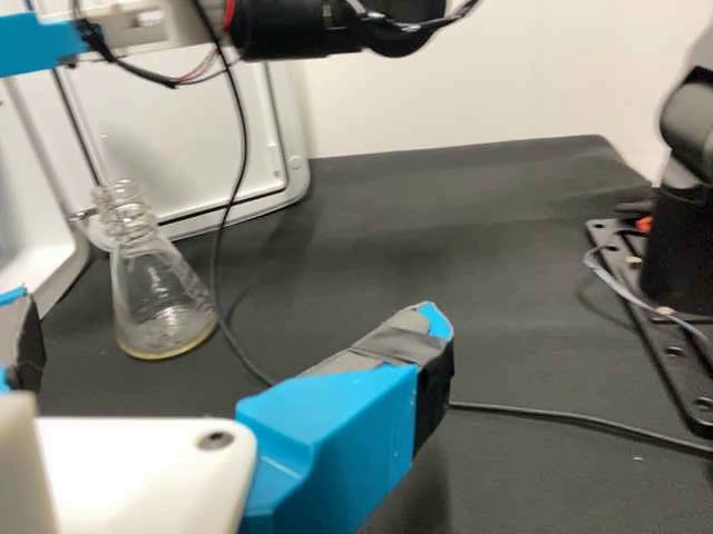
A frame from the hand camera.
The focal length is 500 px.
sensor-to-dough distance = not visible
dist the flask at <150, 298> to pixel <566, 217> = 0.41 m
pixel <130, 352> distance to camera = 0.40 m
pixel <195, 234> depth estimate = 0.60 m
